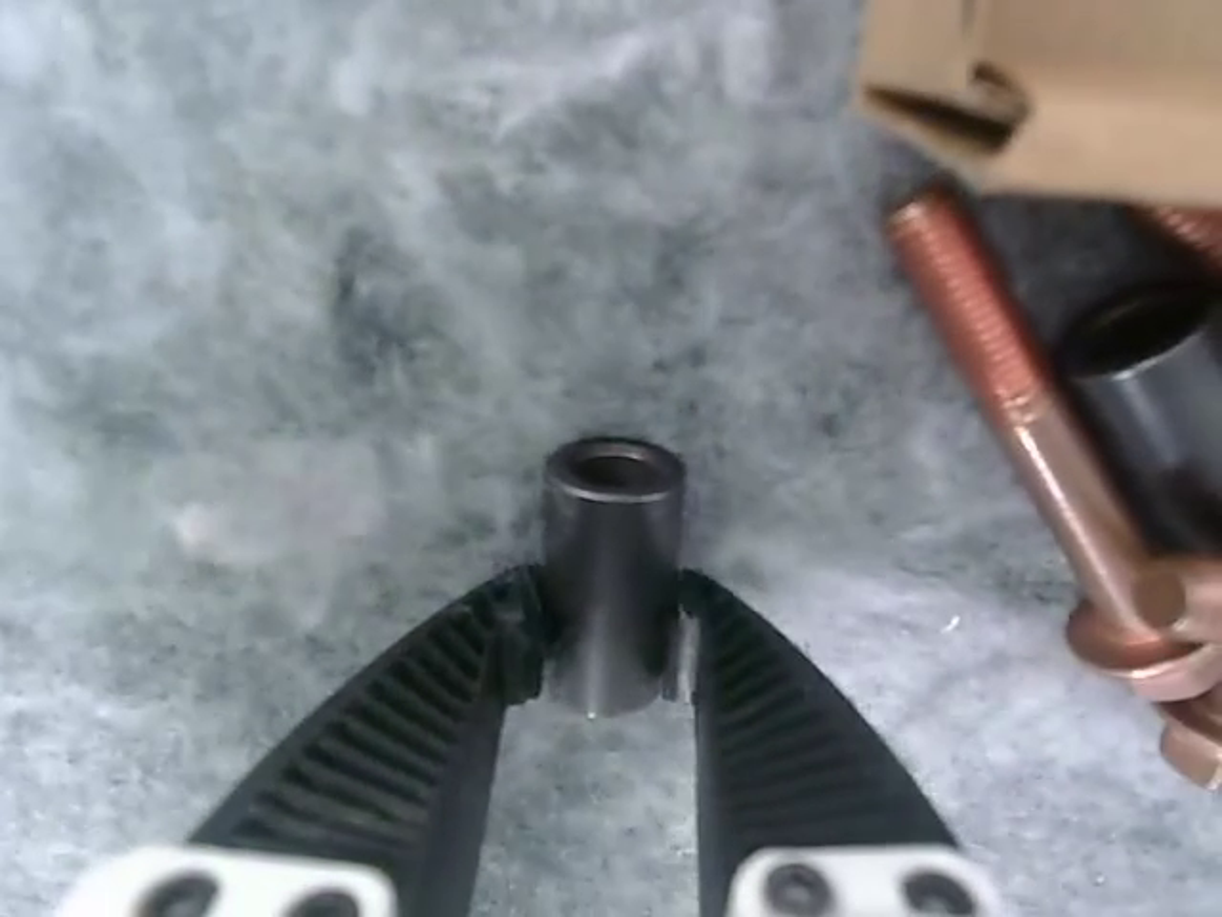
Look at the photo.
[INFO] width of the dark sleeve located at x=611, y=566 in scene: 19 mm
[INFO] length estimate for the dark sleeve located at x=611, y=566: 40 mm
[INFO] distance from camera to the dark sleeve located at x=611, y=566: 112 mm
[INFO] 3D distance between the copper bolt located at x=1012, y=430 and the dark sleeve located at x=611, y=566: 54 mm
